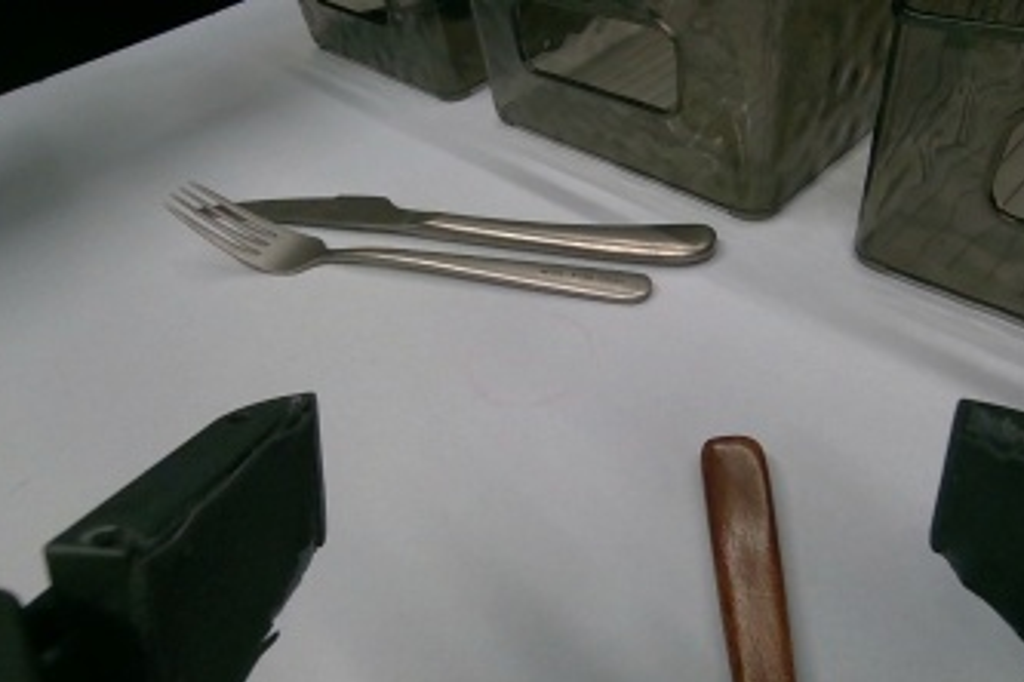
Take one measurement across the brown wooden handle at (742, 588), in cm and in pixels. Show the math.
Physical size ≈ 1.4 cm
Opposite edges: (717, 592), (781, 583)
Size in the image = √((781 - 717)² + (592 - 583)²) = 65 px
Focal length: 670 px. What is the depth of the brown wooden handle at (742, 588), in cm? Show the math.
Depth = focal length · physical size / size in the image = 670 · 1.4 / 65 = 14.4 cm
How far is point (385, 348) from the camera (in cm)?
22.0
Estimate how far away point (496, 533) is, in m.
0.167
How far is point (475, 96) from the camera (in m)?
0.335
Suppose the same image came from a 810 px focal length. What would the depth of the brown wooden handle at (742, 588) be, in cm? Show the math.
Depth = focal length · physical size / size in the image = 810 · 1.4 / 65 = 17.4 cm
